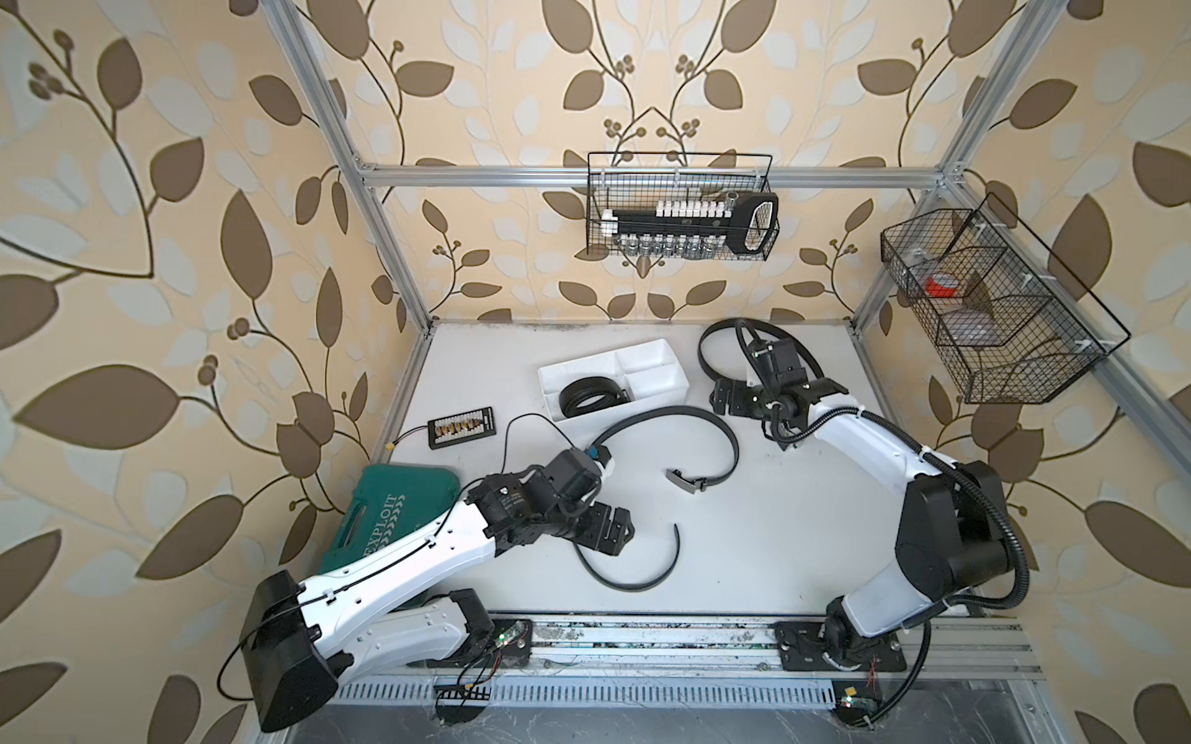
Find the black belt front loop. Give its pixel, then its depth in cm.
(574, 398), 95.2 cm
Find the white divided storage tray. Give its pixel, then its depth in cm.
(649, 371), 104.5 cm
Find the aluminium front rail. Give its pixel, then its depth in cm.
(521, 649), 74.5 cm
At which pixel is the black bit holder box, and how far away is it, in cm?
(464, 426), 100.3 cm
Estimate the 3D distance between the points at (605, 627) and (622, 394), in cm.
46.3
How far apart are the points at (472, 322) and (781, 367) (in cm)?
84.2
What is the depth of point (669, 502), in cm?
93.6
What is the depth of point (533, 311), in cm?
123.9
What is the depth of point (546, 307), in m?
1.228
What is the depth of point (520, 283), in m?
1.166
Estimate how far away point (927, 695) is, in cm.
71.1
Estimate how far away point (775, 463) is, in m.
0.968
